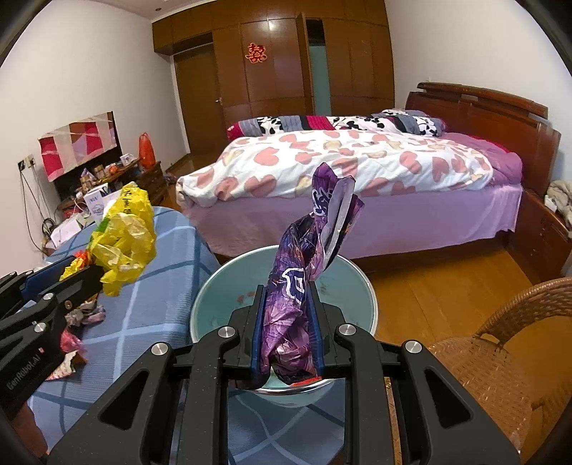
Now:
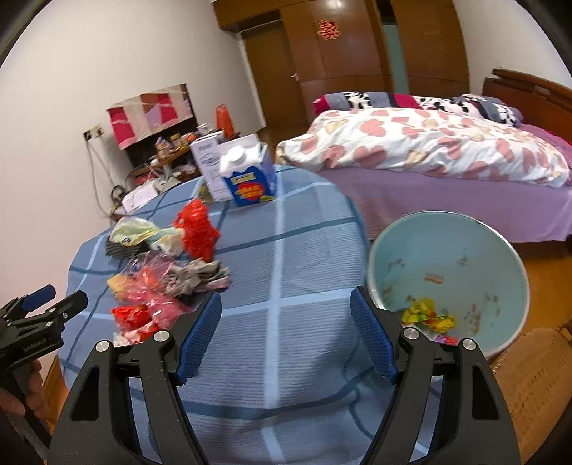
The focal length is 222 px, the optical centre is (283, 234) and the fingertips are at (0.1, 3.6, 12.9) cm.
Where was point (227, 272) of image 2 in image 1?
[102, 308]
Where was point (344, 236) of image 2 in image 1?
[180, 278]
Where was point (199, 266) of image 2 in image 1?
[82, 304]
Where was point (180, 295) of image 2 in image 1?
[70, 327]
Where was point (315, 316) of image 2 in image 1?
[144, 343]
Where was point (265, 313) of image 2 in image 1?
[117, 340]
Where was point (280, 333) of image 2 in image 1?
[123, 354]
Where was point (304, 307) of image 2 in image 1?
[139, 336]
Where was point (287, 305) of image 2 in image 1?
[129, 335]
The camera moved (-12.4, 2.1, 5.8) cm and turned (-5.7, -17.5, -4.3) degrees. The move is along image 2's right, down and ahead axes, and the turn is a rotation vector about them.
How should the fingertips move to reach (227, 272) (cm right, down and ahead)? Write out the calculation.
Match in image 1: (102, 308)
Lens distortion: too large to triangulate
Estimated depth: about 24.7 cm
Right of the camera: about -6.4 cm
Down from the camera: about 4.3 cm
From the fingertips = (right, down, depth) - fingertips = (-6.4, 4.3, 24.7) - (0.1, 3.6, 12.9) = (-6.5, 0.7, 11.8) cm
Between the fingers? no
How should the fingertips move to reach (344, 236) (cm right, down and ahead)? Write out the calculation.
Match in image 1: (180, 278)
Lens distortion: too large to triangulate
Estimated depth: about 24.8 cm
Right of the camera: about 7.1 cm
Down from the camera: about 0.3 cm
From the fingertips = (right, down, depth) - fingertips = (7.1, 0.3, 24.8) - (0.1, 3.6, 12.9) = (7.0, -3.3, 11.9) cm
Between the fingers? no
